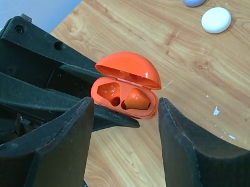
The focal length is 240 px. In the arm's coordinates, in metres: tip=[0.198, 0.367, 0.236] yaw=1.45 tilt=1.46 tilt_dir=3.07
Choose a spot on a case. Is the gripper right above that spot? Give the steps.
Case: at (125, 88)
Going straight down, the gripper lands at: (136, 113)
Gap right in the picture ~ -0.003 m
Gap up in the picture ~ 0.014 m
Picture right, in the arm's axes = (cos(yaw), sin(yaw)) = (cos(1.45), sin(1.45)) = (0.121, 0.993)
Picture up, in the arm's axes = (-sin(yaw), cos(yaw)) = (-0.993, 0.121)
Move = gap right * picture right + gap up * picture up = -0.003 * (0.121, 0.993) + 0.014 * (-0.993, 0.121) = (-0.014, -0.001) m
New position = tip + move = (0.198, 0.367) + (-0.014, -0.001) = (0.184, 0.366) m
Length of the move = sqrt((-0.014)**2 + (-0.001)**2) = 0.014 m
Lined up (within 0.02 m)? 0.014 < 0.02, so yes
